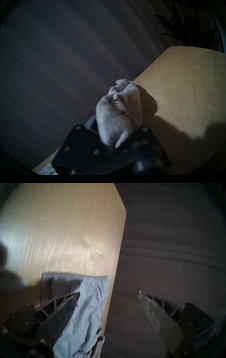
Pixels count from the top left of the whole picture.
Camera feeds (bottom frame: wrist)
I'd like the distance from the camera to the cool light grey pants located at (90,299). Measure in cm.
20.7 cm.
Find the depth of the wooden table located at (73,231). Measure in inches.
6.6 in.
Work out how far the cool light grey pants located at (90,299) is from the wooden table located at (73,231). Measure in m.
0.156 m.
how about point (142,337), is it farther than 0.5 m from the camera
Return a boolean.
True
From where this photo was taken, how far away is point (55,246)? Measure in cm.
13.9 cm.
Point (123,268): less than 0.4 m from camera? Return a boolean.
False
